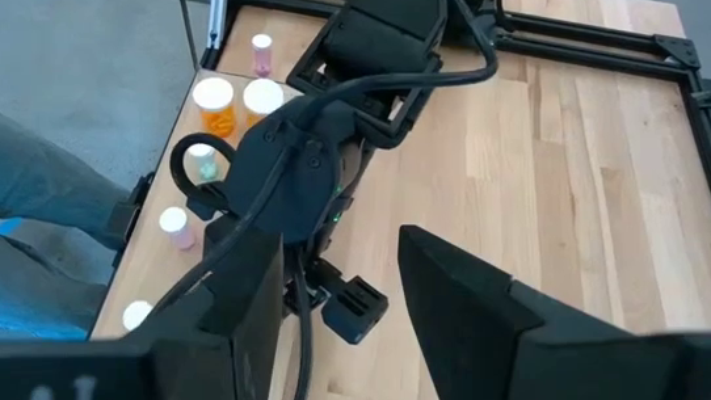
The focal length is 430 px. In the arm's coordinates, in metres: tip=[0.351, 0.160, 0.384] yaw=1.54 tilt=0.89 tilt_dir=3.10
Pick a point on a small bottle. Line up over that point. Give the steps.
Small bottle: pixel (175, 226)
Where the gripper would land: (309, 379)
Offset right in the picture ≈ -0.134 m
Offset up in the picture ≈ 0.126 m
Picture right, in the arm's axes = (cos(yaw), sin(yaw)) = (cos(1.54), sin(1.54)) = (0.031, 1.000)
Picture up, in the arm's axes = (-sin(yaw), cos(yaw)) = (-1.000, 0.031)
Move = offset right * picture right + offset up * picture up = -0.134 * (0.031, 1.000) + 0.126 * (-1.000, 0.031) = (-0.130, -0.130) m
Target = tip + move = (0.351, 0.160) + (-0.130, -0.130) = (0.221, 0.030) m
Length of the move = sqrt((-0.130)^2 + (-0.130)^2) = 0.184 m
Lined up before moving (within 0.02 m)? 0.184 >= 0.02, so no
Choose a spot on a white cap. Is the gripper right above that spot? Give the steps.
White cap: pixel (213, 89)
Where the gripper would land: (309, 379)
Offset right in the picture ≈ -0.114 m
Offset up in the picture ≈ 0.291 m
Picture right, in the arm's axes = (cos(yaw), sin(yaw)) = (cos(1.54), sin(1.54)) = (0.031, 1.000)
Picture up, in the arm's axes = (-sin(yaw), cos(yaw)) = (-1.000, 0.031)
Move = offset right * picture right + offset up * picture up = -0.114 * (0.031, 1.000) + 0.291 * (-1.000, 0.031) = (-0.295, -0.105) m
Target = tip + move = (0.351, 0.160) + (-0.295, -0.105) = (0.056, 0.055) m
Length of the move = sqrt((-0.295)^2 + (-0.105)^2) = 0.313 m
Lined up (within 0.02 m)? 0.313 >= 0.02, so no
